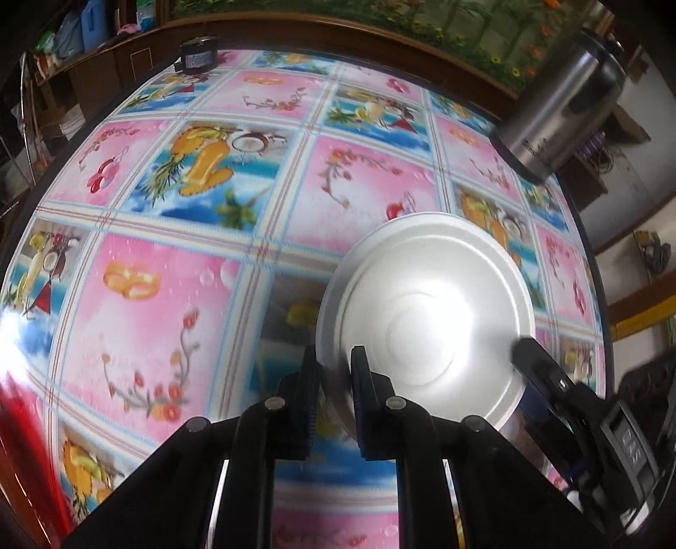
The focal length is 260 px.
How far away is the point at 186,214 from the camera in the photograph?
0.542 feet

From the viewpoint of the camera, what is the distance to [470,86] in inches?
29.37

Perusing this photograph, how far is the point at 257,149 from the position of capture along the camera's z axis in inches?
7.97

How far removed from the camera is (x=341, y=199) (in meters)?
0.197

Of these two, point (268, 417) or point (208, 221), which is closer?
point (268, 417)

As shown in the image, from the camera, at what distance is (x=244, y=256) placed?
163mm

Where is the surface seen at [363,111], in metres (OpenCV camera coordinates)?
(0.035, -0.212, 0.262)

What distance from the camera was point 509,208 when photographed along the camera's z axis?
0.257 metres

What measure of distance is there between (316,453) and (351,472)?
0.025 meters

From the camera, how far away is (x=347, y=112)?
9.97 inches

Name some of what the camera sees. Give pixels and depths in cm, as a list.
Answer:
- steel plate [426, 312]: 14.5 cm
- counter [177, 295]: 14.4 cm

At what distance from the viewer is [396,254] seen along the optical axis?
5.30 inches

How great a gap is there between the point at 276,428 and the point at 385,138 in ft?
0.915

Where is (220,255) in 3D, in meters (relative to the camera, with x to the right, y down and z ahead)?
(-0.076, -0.021, 0.160)

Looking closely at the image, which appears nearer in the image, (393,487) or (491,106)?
(393,487)

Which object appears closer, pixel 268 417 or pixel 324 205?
pixel 268 417

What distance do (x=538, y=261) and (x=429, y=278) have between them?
0.209m

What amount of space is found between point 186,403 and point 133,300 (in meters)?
0.077
